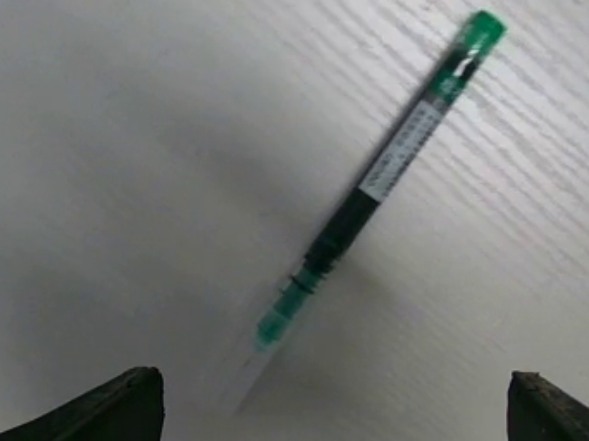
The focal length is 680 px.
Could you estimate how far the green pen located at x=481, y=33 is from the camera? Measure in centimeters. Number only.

18.4

